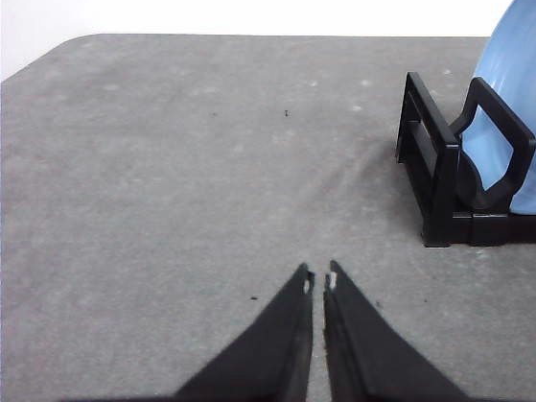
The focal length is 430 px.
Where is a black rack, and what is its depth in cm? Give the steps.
Position in the image: (463, 212)
Edges: (504, 103), (504, 243)
Size in pixels = 243 - 103 = 140 px
Actual size ≈ 9.6 cm
Distance = focal length · actual size / size in pixels = 430 · 9.6 / 140 = 29.5 cm
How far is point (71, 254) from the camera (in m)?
0.289
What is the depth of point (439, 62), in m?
0.609
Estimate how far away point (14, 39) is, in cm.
71.6
